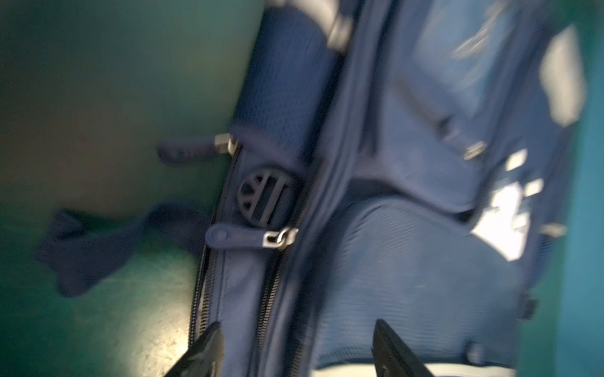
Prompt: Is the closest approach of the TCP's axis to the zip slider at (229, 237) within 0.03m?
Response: no

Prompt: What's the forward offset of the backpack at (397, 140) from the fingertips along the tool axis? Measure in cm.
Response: 5.7cm

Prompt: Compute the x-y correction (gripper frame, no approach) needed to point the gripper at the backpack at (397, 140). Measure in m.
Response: 0.055m right; 0.061m up

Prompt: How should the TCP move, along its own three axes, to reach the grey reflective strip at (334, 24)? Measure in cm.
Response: 1.9cm right; 11.4cm up; 7.8cm forward

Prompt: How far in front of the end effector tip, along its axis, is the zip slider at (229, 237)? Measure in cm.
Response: 2.0cm

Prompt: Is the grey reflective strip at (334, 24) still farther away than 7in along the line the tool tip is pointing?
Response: no

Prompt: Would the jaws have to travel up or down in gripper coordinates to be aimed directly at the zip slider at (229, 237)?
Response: up

